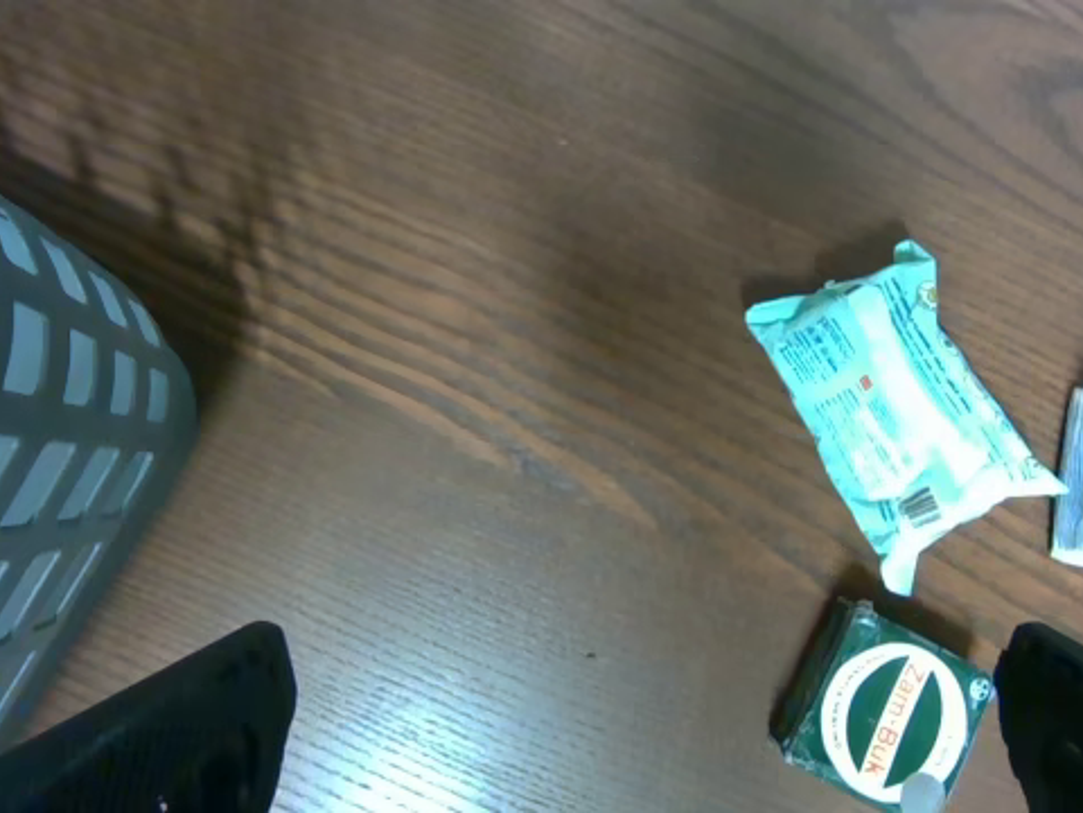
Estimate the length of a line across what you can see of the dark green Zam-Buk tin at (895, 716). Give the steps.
Real span: about 6.6 cm
Edge pixels: (800, 669), (967, 752)
Span in the image = sqrt((967 - 800)^2 + (752 - 669)^2) = 186 px
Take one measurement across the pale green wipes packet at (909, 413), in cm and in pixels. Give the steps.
Real span: about 10.0 cm
Edge pixels: (841, 283), (966, 520)
Span in the image = sqrt((966 - 841)^2 + (520 - 283)^2) = 268 px
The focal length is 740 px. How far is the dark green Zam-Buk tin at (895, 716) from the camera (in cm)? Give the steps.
Distance from the camera = focal length * real span / span in the image = 740 * 6.6 / 186 = 26.3 cm
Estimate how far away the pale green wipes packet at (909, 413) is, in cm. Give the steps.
Distance from the camera = focal length * real span / span in the image = 740 * 10.0 / 268 = 27.6 cm
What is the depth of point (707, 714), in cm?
28.6
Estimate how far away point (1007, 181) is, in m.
0.331
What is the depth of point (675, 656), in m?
0.288
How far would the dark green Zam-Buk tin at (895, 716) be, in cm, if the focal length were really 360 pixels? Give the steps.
Distance from the camera = focal length * real span / span in the image = 360 * 6.6 / 186 = 12.8 cm
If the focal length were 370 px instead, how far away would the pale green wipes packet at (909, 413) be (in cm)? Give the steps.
Distance from the camera = focal length * real span / span in the image = 370 * 10.0 / 268 = 13.8 cm
